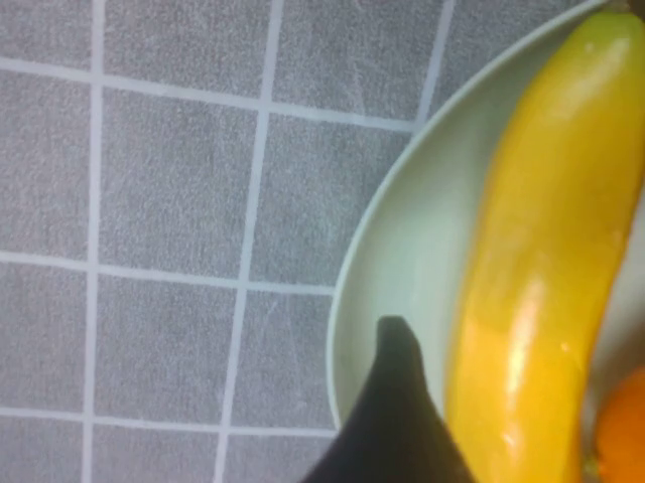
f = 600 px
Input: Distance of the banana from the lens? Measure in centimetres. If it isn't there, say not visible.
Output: 14.2 cm.
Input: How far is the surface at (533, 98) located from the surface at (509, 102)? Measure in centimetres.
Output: 1.1 cm.
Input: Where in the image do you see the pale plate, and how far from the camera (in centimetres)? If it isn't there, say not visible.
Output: (398, 252), 17.0 cm
